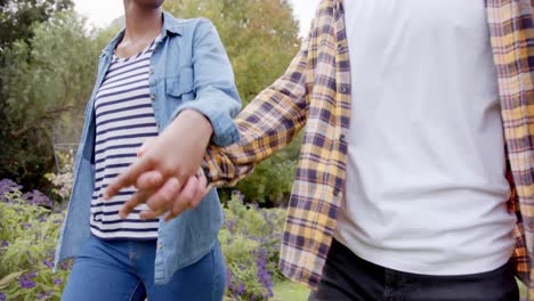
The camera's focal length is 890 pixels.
In camera coordinates, the denim jacket at (172, 92) has a depth of 2.22 m.
In camera coordinates, the black and white striped shirt at (122, 143) has a depth of 2.21 m.
From where the picture was taken, pixel (177, 86) is about 2.24 m away.
Along the camera's viewing axis, pixel (333, 245) is 1.78 m out.
Measured from the camera, pixel (441, 79) is 1.71 m away.
The distance between the lens and pixel (445, 234) is 1.67 m.
